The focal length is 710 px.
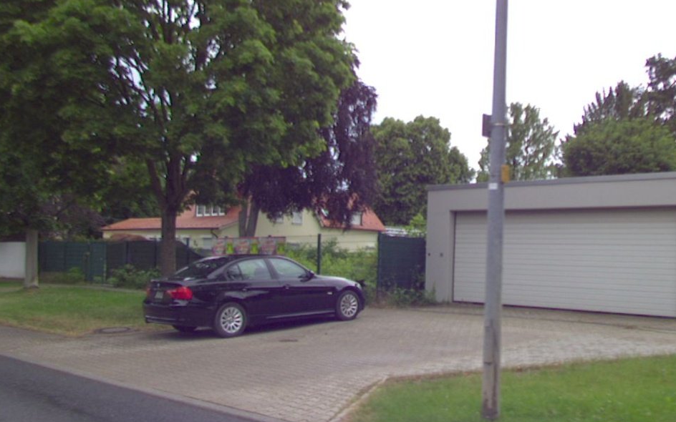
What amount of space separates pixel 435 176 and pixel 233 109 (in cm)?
5848

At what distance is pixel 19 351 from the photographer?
1264 cm

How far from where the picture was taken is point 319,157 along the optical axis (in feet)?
64.9

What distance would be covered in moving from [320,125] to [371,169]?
94.1ft

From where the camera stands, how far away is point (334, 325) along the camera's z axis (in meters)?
14.7

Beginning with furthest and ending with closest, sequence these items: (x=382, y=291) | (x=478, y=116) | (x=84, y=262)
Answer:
(x=84, y=262), (x=382, y=291), (x=478, y=116)

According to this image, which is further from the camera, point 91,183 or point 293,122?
point 91,183

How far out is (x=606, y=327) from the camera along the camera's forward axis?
13673mm

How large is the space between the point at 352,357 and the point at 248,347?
2.42 meters

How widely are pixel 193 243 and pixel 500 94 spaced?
4923 centimetres

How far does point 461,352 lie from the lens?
10745 mm

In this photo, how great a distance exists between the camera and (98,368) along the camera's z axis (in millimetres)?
10545

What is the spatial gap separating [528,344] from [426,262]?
7.81 metres

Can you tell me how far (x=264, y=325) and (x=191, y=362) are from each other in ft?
9.20

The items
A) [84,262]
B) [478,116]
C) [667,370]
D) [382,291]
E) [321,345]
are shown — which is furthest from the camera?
[84,262]

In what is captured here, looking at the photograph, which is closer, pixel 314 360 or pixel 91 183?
pixel 314 360

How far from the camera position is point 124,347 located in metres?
12.5

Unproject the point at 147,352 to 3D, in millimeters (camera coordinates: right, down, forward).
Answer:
(-3118, 2281, 12016)

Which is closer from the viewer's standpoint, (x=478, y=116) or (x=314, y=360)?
(x=478, y=116)

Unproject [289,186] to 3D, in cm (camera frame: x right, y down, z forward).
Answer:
(-299, -152, 4605)

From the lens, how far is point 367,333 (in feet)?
43.2

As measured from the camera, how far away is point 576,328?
534 inches

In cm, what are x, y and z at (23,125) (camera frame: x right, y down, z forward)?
(-674, -178, 1620)
